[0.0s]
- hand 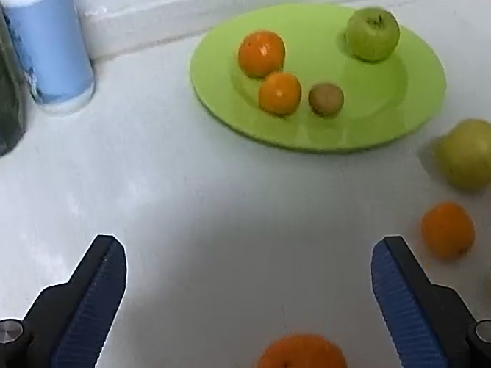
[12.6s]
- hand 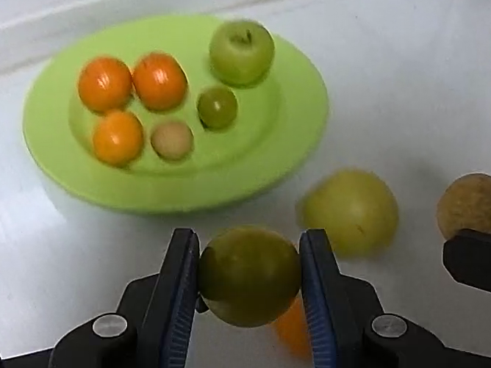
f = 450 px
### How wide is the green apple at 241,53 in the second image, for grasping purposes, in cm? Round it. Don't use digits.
five centimetres

